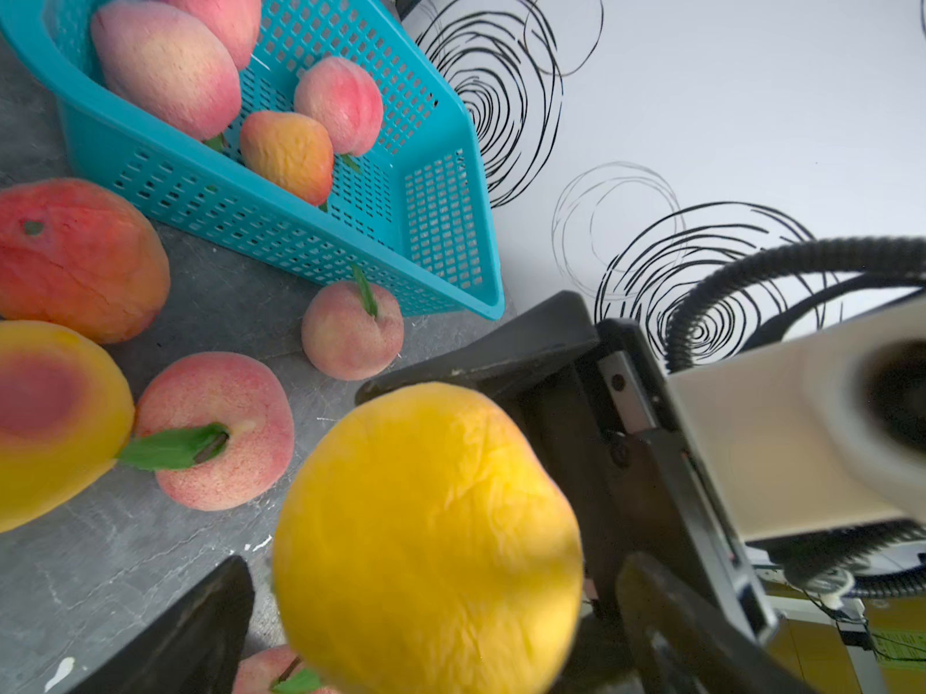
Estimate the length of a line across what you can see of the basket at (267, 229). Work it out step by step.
Physical span ≈ 35.9 cm
Opposite edges: (69, 160), (481, 160)
Span in pixels = 481 - 69 = 412 px
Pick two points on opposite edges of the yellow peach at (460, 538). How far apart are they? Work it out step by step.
Physical span ≈ 6.7 cm
Opposite edges: (274, 538), (580, 538)
Span in pixels = 580 - 274 = 306 px
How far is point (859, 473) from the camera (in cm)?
8.4
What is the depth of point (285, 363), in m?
0.301
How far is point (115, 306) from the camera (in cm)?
18.0
